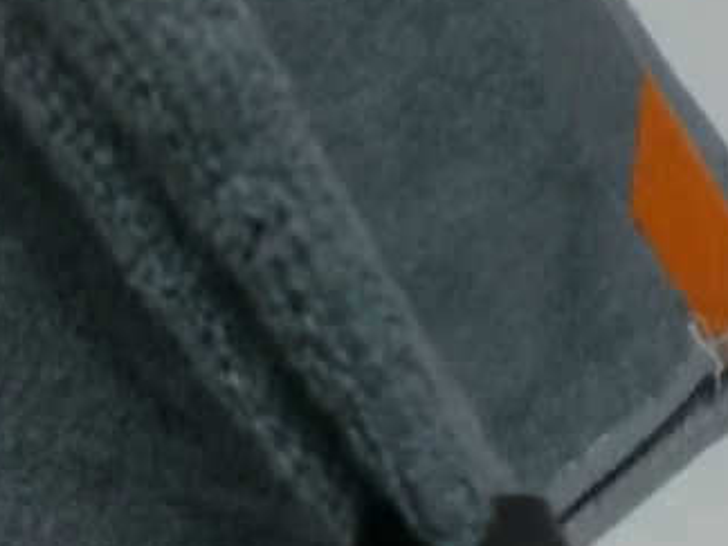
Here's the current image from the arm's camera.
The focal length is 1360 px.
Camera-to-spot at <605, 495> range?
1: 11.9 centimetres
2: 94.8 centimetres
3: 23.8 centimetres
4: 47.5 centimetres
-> 3
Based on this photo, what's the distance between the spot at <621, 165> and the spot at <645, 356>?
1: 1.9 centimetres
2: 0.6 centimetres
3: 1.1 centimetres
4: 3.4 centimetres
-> 4
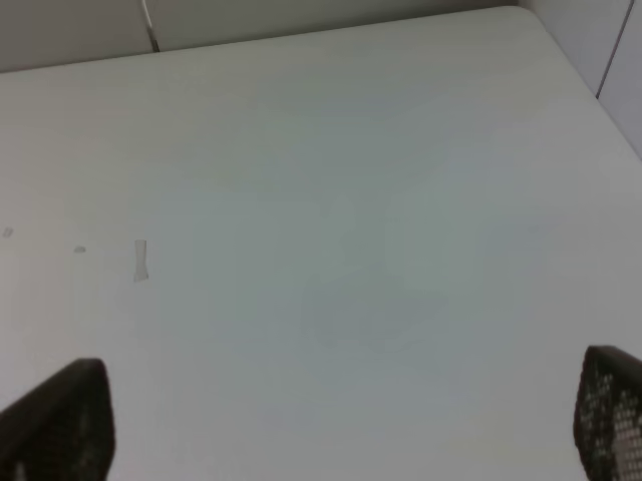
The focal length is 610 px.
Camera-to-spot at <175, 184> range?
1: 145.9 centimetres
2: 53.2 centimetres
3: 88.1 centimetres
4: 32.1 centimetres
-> 2
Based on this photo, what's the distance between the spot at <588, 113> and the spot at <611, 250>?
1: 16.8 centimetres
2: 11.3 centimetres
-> 1
